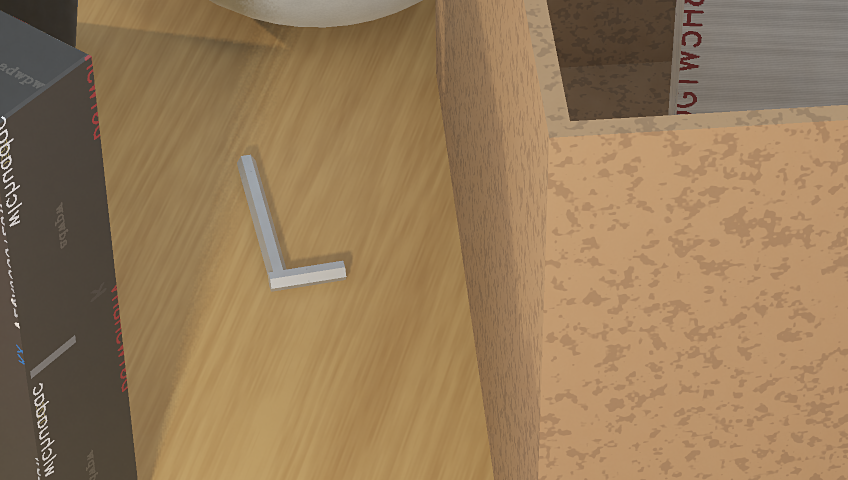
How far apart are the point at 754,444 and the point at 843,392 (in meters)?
0.028

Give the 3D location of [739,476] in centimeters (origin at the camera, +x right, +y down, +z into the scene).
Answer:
(8.3, 6.2, 72.8)

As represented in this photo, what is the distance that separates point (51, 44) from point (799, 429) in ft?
0.722

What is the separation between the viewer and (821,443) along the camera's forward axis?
72.2 centimetres

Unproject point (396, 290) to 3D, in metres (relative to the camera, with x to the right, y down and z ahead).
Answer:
(-0.009, 0.017, 0.928)

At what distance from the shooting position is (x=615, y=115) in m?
0.990

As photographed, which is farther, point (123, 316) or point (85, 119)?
point (123, 316)

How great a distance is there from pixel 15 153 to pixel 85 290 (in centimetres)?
6.6

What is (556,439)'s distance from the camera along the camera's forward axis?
71.3 centimetres

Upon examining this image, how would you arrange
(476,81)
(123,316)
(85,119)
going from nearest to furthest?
(85,119), (476,81), (123,316)

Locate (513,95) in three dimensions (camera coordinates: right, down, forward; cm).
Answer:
(2.3, -3.8, 72.5)

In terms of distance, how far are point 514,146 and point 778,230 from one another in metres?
0.089

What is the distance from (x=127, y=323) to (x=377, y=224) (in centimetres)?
9.5

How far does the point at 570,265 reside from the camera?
26.46 inches

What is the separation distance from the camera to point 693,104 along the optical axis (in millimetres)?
885

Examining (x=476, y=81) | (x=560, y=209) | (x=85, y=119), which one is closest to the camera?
(x=560, y=209)

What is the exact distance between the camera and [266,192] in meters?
0.965

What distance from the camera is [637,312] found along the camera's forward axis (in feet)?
2.246

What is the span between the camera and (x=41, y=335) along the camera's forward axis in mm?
767

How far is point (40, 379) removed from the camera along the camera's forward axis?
776 mm

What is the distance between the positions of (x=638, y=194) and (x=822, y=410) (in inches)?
3.67

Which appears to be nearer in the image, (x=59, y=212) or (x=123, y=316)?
(x=59, y=212)
